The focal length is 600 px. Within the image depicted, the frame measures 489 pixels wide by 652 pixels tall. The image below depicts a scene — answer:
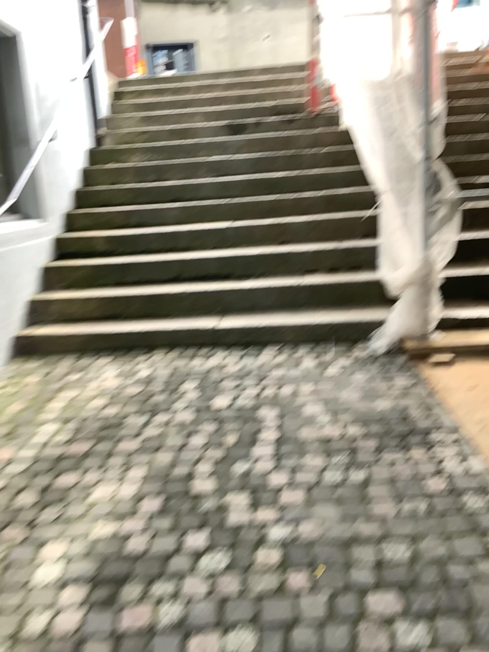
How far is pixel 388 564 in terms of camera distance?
6.05 ft

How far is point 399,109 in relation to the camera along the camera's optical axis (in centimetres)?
397

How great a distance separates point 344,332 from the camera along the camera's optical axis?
350cm

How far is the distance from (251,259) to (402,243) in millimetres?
1209

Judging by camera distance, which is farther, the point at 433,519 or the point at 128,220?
the point at 128,220

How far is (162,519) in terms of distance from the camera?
2.13 m

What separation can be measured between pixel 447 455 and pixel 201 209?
303 centimetres

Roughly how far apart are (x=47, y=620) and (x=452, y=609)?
1156 millimetres

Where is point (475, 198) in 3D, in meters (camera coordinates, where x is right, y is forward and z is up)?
(1.69, 4.31, 0.93)

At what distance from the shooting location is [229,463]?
2410 millimetres

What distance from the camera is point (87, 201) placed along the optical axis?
4882 millimetres

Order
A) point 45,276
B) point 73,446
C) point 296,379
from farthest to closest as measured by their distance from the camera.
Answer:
point 45,276 → point 296,379 → point 73,446

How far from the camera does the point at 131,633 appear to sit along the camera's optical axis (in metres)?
1.70

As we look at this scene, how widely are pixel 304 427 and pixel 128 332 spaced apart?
1.51 m

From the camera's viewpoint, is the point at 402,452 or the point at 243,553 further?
the point at 402,452

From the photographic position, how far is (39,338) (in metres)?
3.70

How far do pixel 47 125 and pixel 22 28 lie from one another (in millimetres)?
655

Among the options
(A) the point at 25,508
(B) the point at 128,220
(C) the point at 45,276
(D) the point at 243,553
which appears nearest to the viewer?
(D) the point at 243,553

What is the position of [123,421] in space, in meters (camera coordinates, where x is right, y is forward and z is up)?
(-0.56, 2.78, -0.44)

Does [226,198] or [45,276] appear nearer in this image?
[45,276]

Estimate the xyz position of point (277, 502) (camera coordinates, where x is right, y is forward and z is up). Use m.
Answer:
(0.12, 2.16, -0.64)

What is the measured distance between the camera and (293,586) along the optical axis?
180 cm

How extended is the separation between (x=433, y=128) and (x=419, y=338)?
111 centimetres
